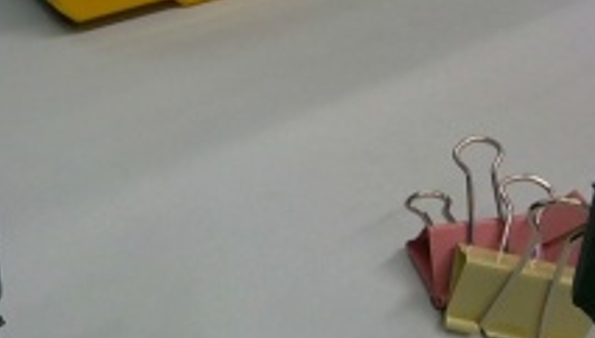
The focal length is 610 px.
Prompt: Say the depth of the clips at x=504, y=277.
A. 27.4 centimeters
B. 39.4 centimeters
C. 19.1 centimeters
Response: C

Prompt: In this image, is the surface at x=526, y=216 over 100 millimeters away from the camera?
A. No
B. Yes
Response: B

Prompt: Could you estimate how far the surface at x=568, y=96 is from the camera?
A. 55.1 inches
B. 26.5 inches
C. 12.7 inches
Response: C

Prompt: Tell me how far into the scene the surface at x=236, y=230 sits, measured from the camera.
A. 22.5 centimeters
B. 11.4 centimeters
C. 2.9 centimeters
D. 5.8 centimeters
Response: A

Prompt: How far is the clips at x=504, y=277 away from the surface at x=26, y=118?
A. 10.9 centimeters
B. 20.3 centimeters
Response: B

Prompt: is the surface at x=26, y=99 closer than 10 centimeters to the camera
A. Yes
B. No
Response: B

